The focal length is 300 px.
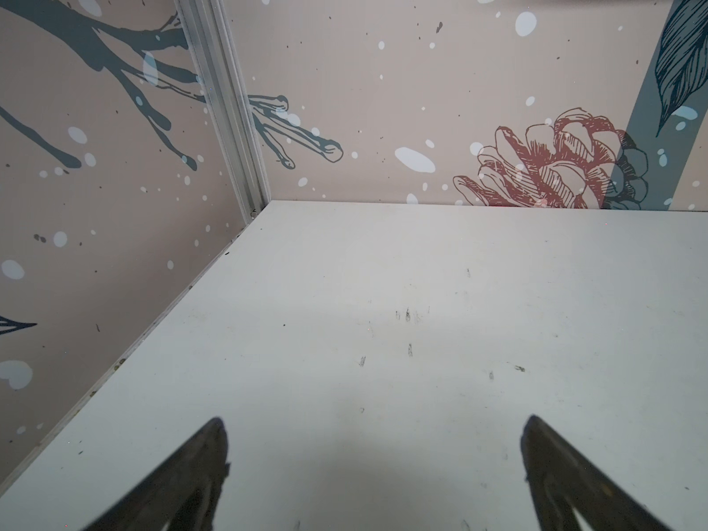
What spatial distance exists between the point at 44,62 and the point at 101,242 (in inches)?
5.71

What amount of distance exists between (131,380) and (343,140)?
37.5 centimetres

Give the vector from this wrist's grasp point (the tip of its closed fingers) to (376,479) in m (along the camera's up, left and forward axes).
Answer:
(-0.070, -0.009, 0.084)

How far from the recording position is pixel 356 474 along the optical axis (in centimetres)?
18.2

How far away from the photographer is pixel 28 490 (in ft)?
0.65

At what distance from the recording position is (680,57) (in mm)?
325

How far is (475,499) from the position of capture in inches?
6.52

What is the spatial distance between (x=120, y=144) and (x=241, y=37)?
0.22 m

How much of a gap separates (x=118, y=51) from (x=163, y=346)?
0.922ft

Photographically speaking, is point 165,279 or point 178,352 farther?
point 165,279

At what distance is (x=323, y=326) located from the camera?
276 mm

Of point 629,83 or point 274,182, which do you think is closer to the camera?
point 629,83

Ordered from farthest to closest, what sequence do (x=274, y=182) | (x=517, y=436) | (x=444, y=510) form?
(x=274, y=182) → (x=517, y=436) → (x=444, y=510)

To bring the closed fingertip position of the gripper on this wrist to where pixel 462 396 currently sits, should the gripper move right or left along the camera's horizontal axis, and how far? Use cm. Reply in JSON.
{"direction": "right", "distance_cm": 7.3}

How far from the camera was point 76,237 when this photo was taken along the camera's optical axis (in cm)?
29.0

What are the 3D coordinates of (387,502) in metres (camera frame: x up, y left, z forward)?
(-0.125, -0.020, 0.170)

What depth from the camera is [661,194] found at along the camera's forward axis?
0.40 m

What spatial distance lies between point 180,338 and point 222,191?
260 mm

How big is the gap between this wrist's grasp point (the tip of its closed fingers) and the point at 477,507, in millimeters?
120

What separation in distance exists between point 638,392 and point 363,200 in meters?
0.40

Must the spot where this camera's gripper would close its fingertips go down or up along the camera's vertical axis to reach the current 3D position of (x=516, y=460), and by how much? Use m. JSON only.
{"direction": "down", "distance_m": 0.062}

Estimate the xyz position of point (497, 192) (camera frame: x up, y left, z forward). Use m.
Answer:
(0.106, -0.223, 0.449)

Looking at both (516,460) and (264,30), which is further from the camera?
(264,30)

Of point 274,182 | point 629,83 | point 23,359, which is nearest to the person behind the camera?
point 23,359

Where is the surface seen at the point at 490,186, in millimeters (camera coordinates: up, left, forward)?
(115, -213, 447)

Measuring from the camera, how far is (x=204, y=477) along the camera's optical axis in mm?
86

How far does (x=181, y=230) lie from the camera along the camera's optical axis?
40.5 cm
